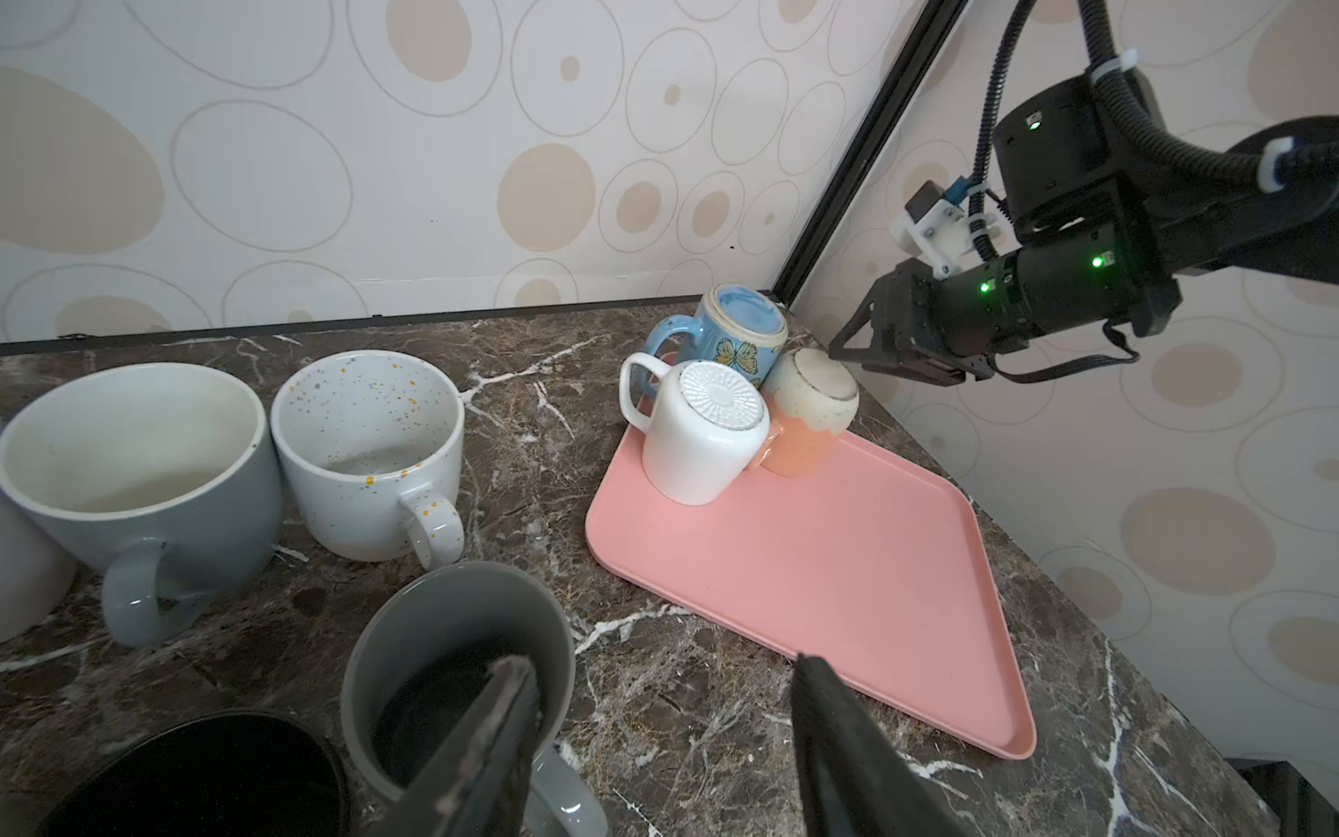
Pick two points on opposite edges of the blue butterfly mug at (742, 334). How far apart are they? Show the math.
True size ≈ 9.4 cm
Edge pixels: (679, 315), (782, 347)
Apparent size = √((782 - 679)² + (347 - 315)²) = 108 px
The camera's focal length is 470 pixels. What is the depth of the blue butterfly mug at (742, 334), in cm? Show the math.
Distance from the camera = focal length × true size / apparent size = 470 × 9.4 / 108 = 40.9 cm
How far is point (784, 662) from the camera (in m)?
0.34
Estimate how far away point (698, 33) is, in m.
0.44
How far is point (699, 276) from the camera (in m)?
0.68
